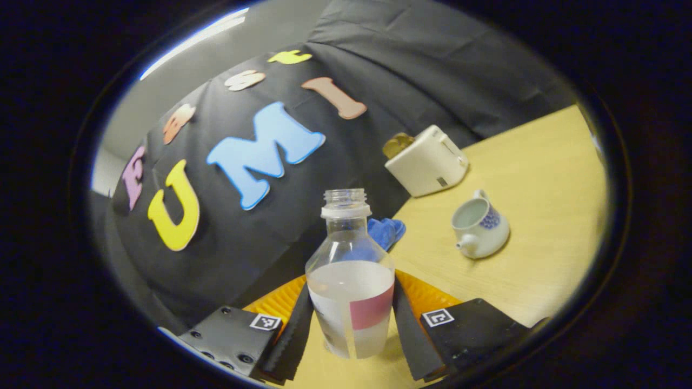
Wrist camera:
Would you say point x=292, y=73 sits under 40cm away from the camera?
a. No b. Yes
a. No
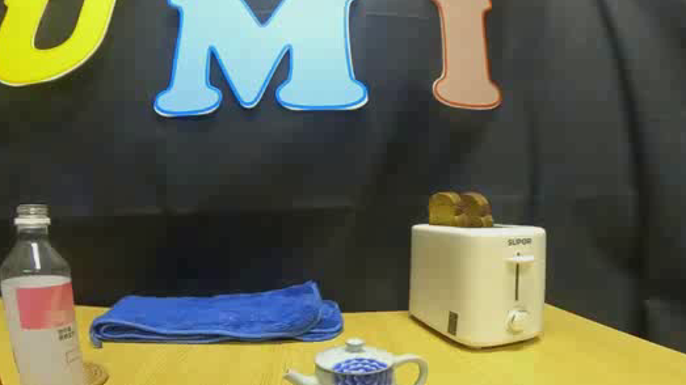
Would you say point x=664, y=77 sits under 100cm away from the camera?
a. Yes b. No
a. Yes
